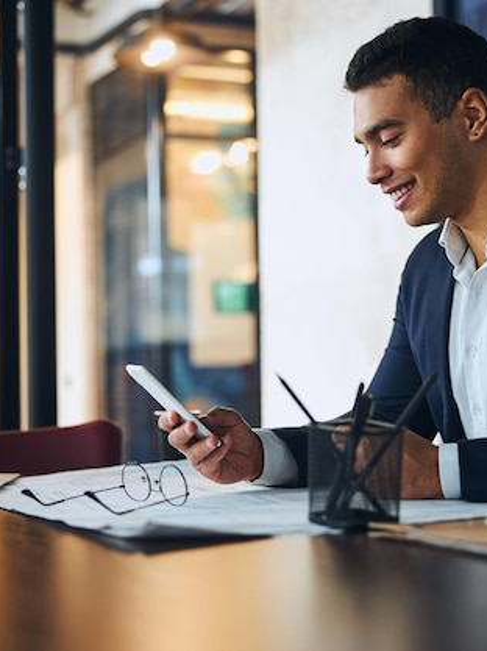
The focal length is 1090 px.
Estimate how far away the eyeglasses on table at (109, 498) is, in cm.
162.9
